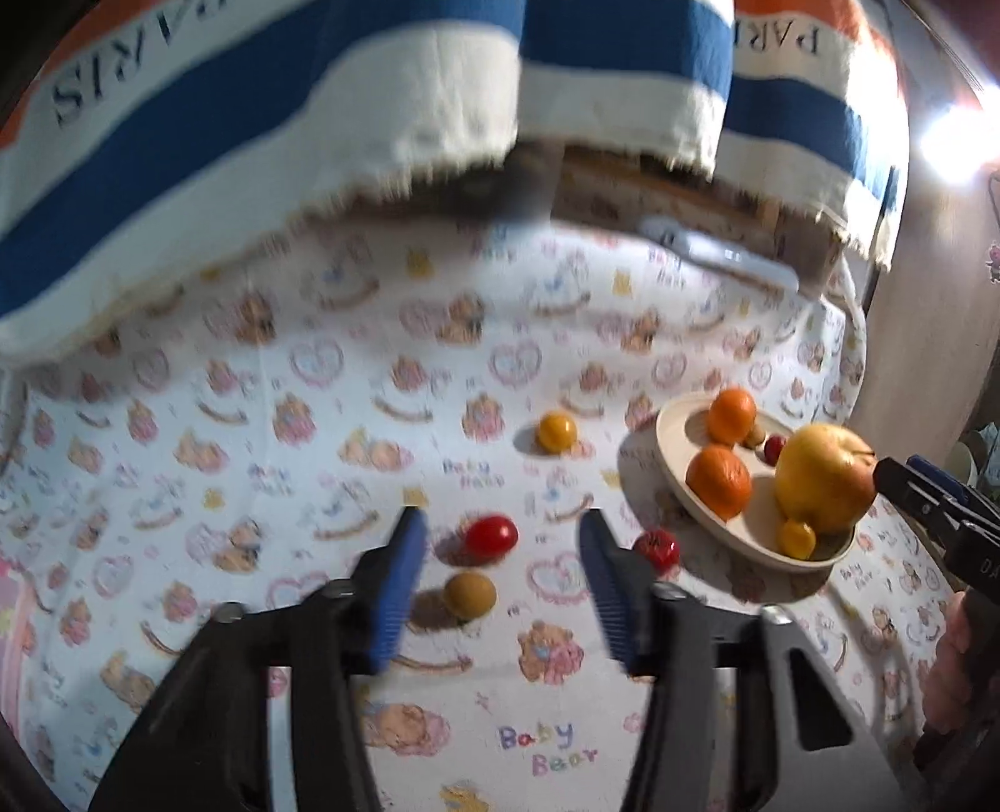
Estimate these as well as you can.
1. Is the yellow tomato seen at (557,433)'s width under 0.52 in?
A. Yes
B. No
B
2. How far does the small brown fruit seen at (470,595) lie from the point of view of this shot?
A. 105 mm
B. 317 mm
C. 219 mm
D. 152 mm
D
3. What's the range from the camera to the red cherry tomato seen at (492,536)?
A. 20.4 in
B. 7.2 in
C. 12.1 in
B
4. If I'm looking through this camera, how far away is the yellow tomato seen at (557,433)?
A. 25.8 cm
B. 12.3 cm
A
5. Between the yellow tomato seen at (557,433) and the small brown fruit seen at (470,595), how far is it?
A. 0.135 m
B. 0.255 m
A
